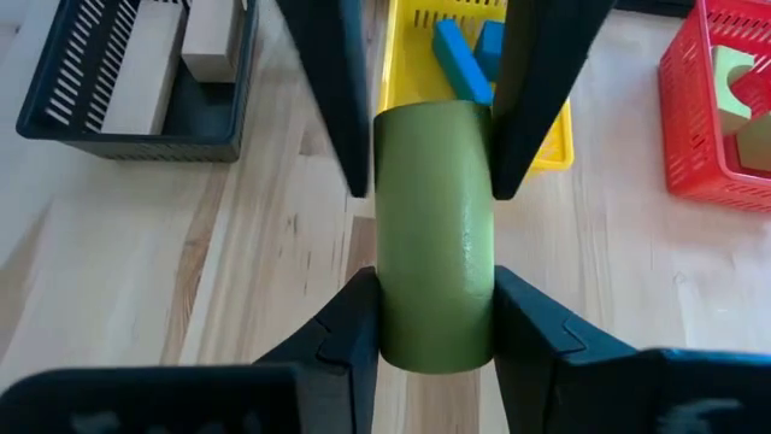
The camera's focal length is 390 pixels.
1. Give me the width of the light green cylinder, please. Roughly is fine.
1 inch
2. What's the camera depth reading for the yellow tray?
A: 17 inches
B: 12 inches
C: 25 inches
D: 8 inches
B
